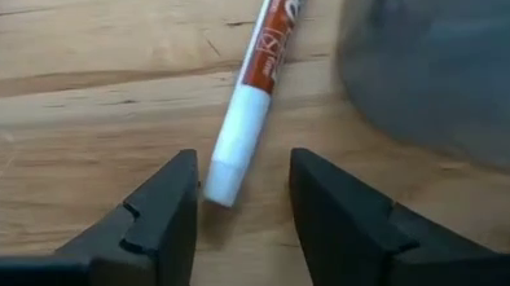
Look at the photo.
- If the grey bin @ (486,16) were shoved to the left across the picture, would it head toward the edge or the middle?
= the middle
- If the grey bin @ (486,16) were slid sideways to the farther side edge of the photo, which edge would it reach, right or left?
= left
